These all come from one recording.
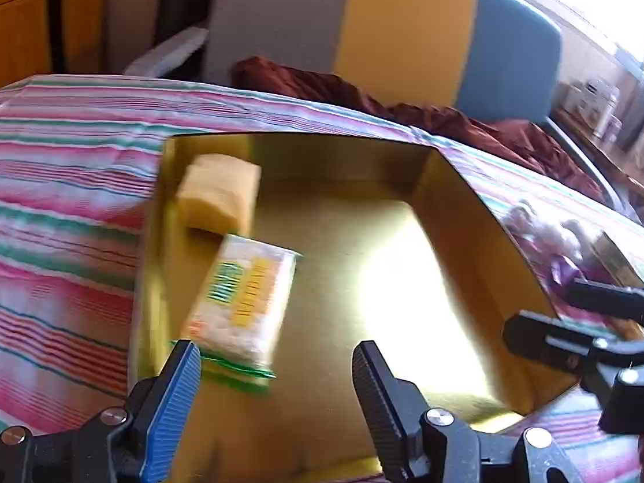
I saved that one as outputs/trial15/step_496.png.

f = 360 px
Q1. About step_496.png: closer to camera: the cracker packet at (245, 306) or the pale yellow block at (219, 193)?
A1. Pretty sure it's the cracker packet.

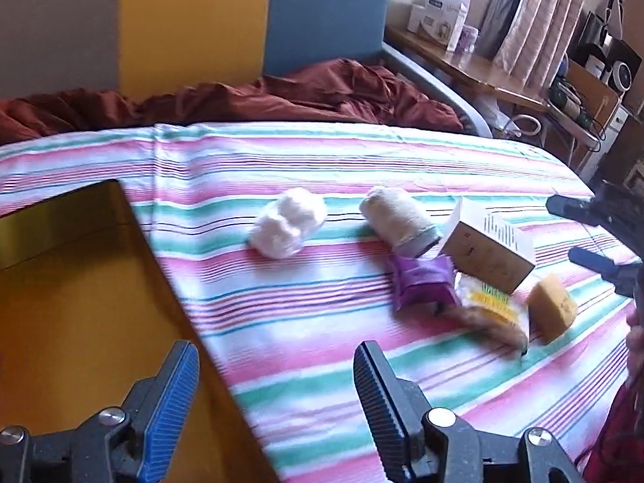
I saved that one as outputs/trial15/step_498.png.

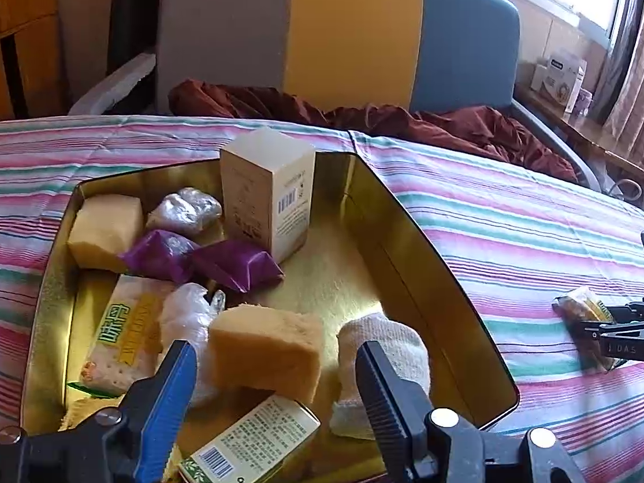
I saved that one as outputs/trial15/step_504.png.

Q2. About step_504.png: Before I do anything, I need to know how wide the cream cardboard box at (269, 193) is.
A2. About 7.0 cm.

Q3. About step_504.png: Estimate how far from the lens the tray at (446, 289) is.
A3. Approximately 23.2 cm.

